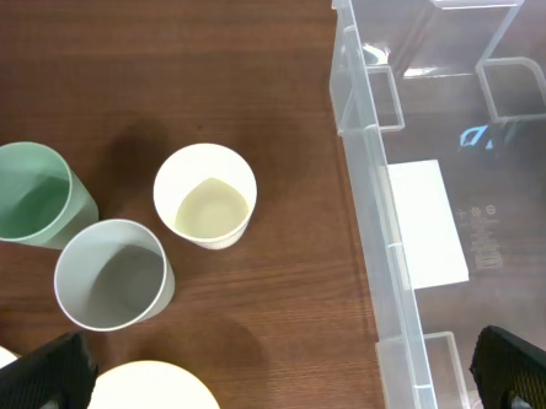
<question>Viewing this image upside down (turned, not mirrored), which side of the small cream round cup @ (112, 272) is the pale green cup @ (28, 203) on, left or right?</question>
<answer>right</answer>
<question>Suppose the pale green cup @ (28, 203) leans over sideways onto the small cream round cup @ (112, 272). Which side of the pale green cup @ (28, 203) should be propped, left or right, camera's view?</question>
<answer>right</answer>
